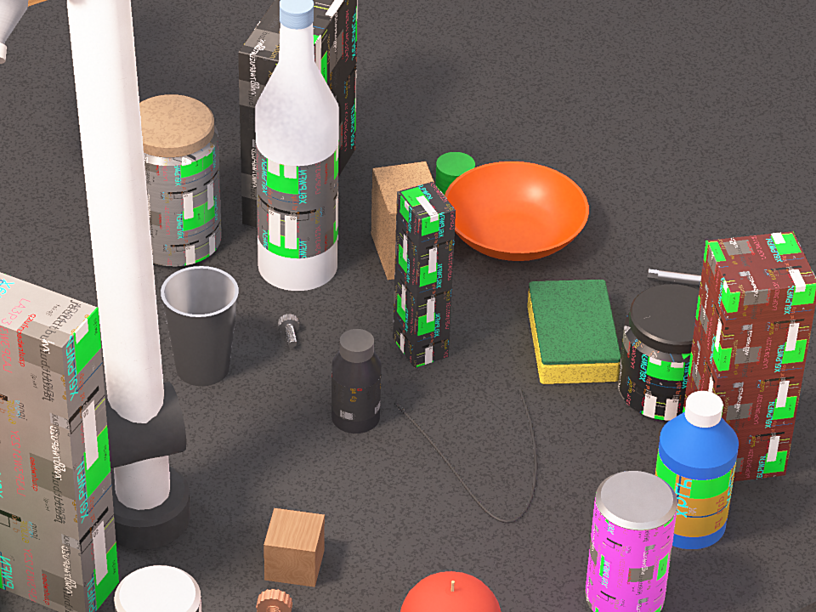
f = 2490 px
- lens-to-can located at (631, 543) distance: 7 ft
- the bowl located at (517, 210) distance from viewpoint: 8 ft
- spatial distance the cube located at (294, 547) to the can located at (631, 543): 1 ft
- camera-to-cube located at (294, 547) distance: 7 ft
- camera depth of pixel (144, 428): 7 ft
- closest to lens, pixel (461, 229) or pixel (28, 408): Pixel (28, 408)
